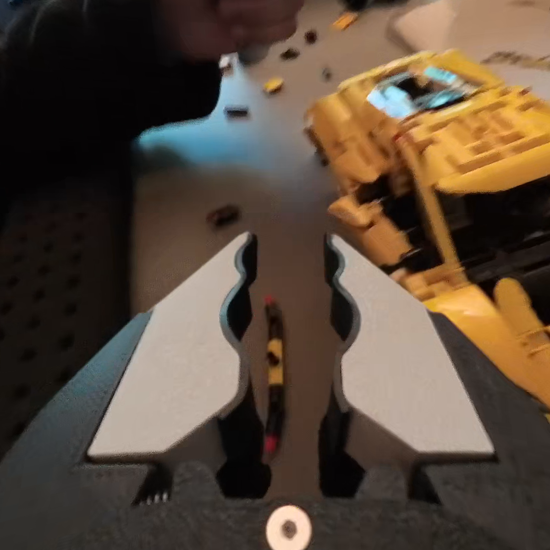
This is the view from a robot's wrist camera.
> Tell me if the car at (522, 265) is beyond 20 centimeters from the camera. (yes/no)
no
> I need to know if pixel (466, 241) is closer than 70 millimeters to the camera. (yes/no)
no
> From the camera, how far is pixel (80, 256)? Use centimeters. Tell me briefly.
The distance between the lens and pixel (80, 256) is 25.8 centimeters.
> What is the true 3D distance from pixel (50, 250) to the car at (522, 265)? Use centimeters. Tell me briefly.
The distance from pixel (50, 250) to the car at (522, 265) is 28.6 centimeters.
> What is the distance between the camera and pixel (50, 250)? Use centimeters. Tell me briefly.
Pixel (50, 250) lies at roughly 26.8 centimeters from the camera.
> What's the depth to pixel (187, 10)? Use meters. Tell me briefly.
The distance from the camera to pixel (187, 10) is 0.258 meters.
